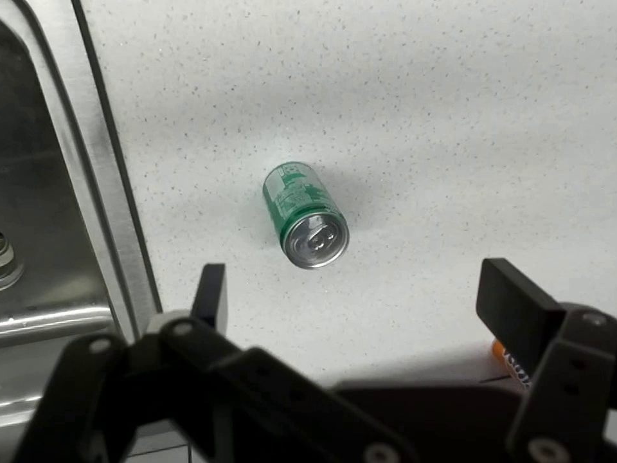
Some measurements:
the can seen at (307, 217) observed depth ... 36.3 cm.
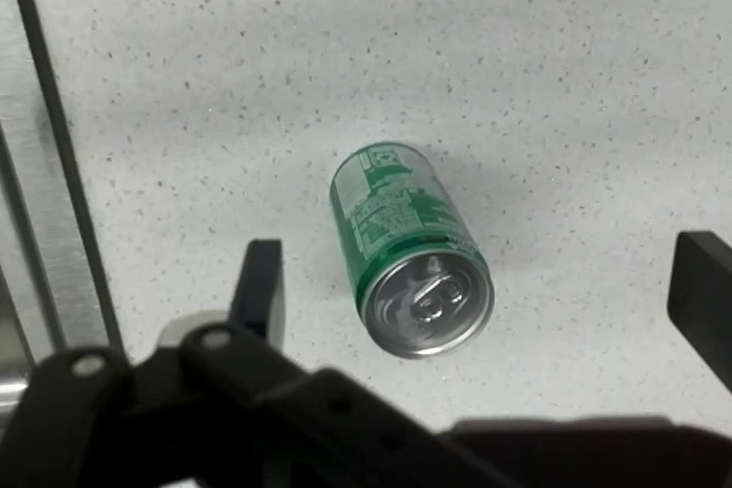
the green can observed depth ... 28.5 cm.
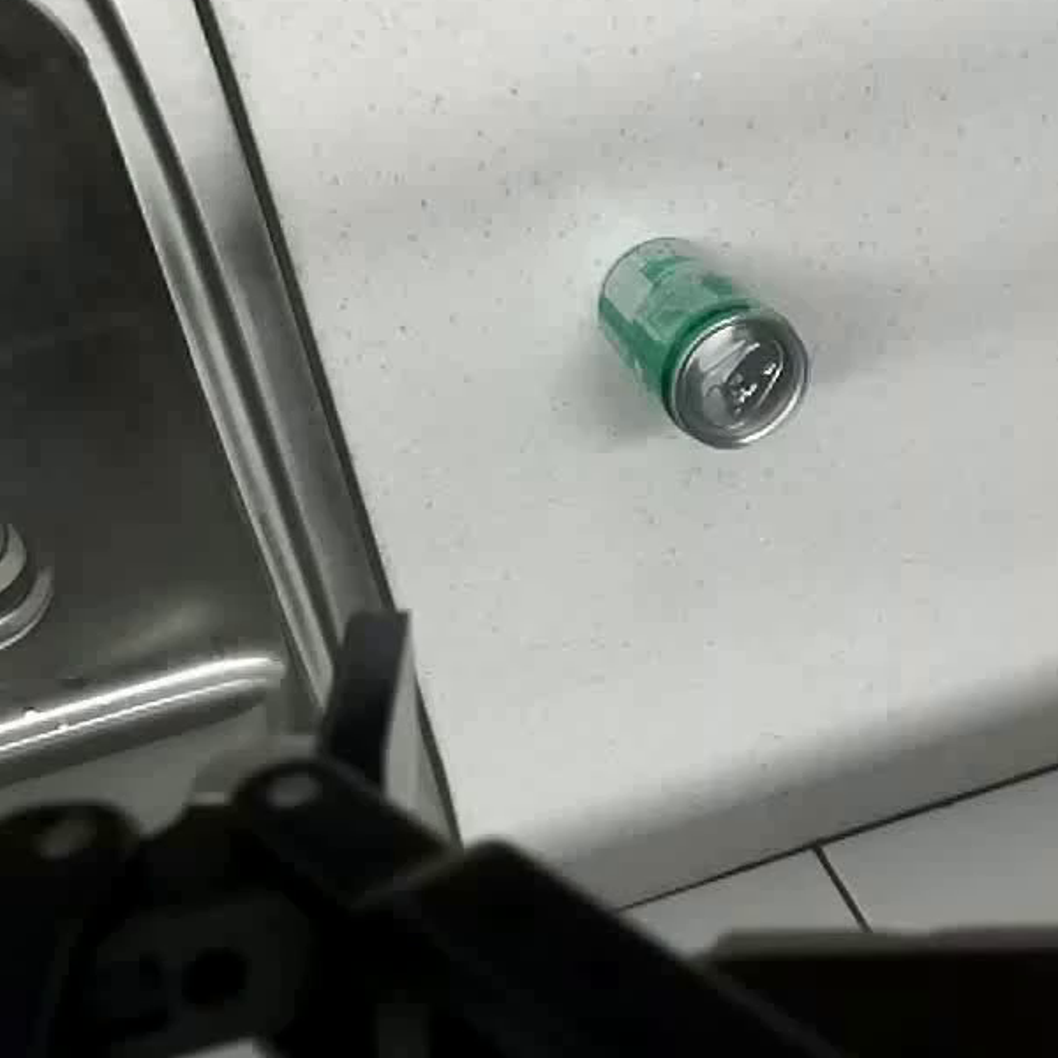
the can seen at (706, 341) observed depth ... 47.1 cm.
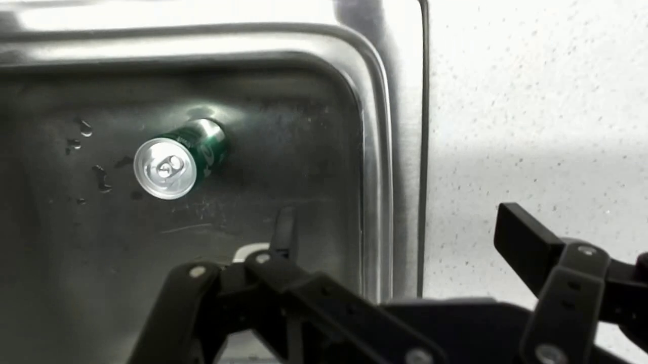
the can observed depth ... 31.5 cm.
